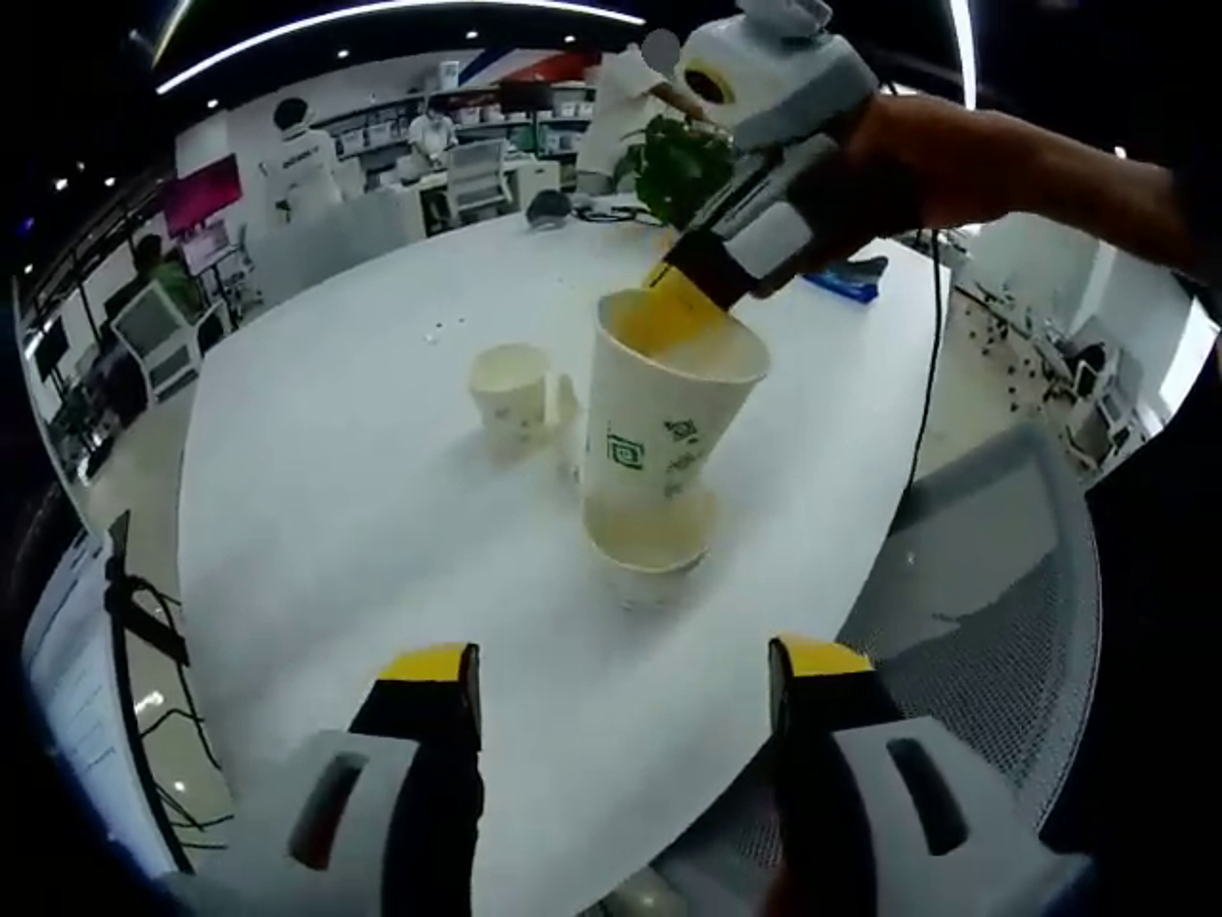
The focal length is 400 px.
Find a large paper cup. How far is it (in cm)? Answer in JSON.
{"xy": [663, 409], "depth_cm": 14.1}
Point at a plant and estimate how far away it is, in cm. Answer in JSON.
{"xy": [680, 167], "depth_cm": 61.7}
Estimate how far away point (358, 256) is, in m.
0.797
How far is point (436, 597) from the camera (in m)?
0.265
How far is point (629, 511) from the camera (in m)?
0.184
